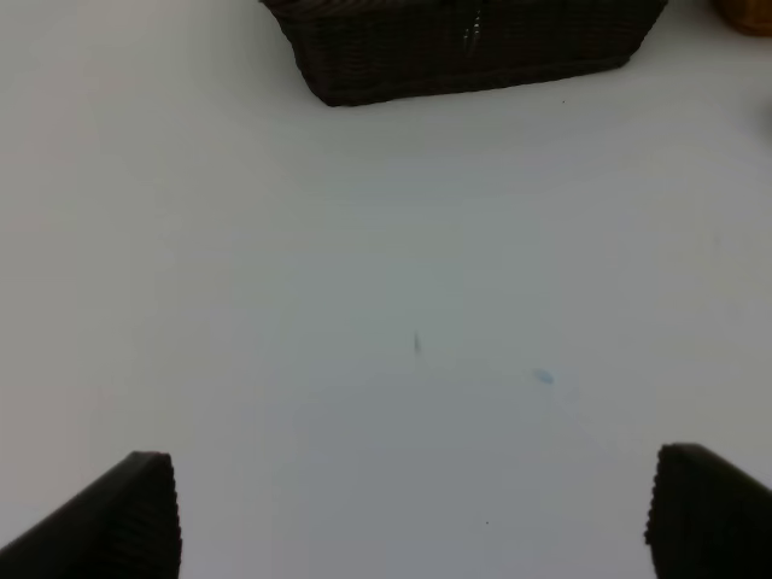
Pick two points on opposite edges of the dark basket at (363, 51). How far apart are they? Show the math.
Real span ~ 24.6 cm
Opposite edges: (294, 53), (632, 53)
Span in the image = 632 - 294 = 338 px
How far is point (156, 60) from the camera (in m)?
0.562
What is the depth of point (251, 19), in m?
0.592
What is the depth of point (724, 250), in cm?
45.5
